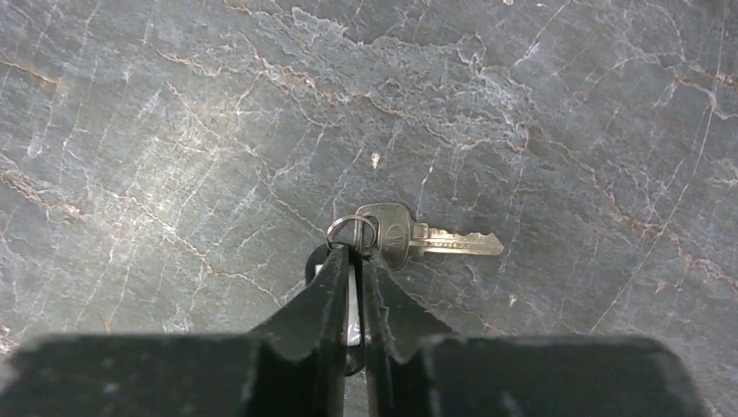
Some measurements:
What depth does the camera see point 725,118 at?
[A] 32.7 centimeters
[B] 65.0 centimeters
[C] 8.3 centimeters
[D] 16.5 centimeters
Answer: [D]
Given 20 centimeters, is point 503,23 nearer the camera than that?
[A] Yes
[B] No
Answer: [A]
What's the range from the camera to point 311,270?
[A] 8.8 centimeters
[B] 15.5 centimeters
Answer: [B]
